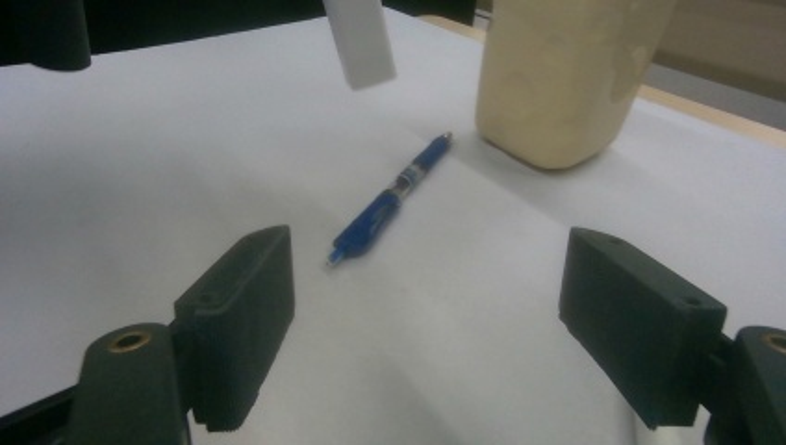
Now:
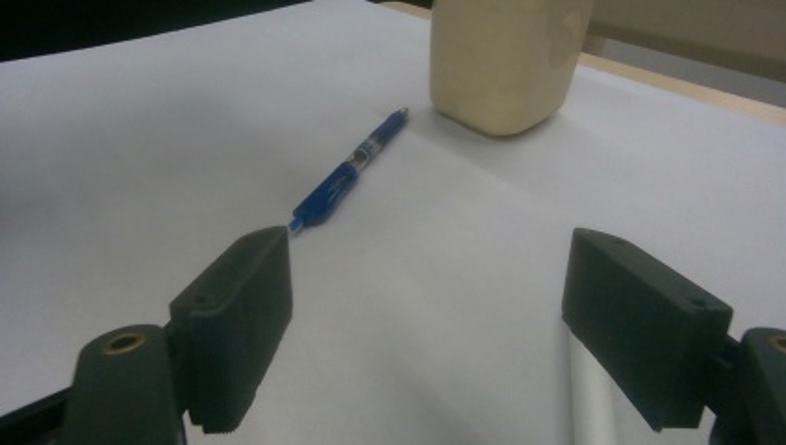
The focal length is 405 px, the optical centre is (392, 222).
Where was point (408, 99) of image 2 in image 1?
[452, 122]
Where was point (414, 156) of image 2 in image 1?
[457, 186]
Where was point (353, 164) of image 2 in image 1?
[395, 191]
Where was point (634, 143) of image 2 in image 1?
[694, 184]
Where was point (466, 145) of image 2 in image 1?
[512, 176]
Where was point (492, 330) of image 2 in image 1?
[541, 390]
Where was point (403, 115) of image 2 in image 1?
[446, 140]
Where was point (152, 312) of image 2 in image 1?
hidden
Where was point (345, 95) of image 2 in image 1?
[387, 115]
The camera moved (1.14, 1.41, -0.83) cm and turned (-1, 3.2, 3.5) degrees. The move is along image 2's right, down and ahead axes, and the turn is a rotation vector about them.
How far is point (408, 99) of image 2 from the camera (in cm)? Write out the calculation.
Same point in image 1: (452, 122)
Lens distortion: small
Corrected for the turn = (452, 122) rotated by (1, -3.2, -3.5) degrees = (423, 112)
Disparity in x = 423 - 408 = 15 px
Pixels from centre = 423 - 392 = 31 px
Depth = (focal length * move right - pixels from centre * move ahead) / disparity = (405 * 1.14 - 31 * (-0.83)) / 15 = (461.7 - (-25.73)) / 15 = 487.43 / 15 = 32.5 cm
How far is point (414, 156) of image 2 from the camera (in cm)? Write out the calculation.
Same point in image 1: (457, 186)
Lens distortion: small
Corrected for the turn = (457, 186) rotated by (1, -3.2, -3.5) degrees = (432, 176)
Disparity in y = 176 - 156 = 20 px
Pixels from centre = 176 - 222 = -46 px
Depth = (focal length * move down - pixels from centre * move ahead) / disparity = (405 * 1.41 - (-46) * (-0.83)) / 20 = (571.05 - 38.18) / 20 = 532.87 / 20 = 26.6 cm
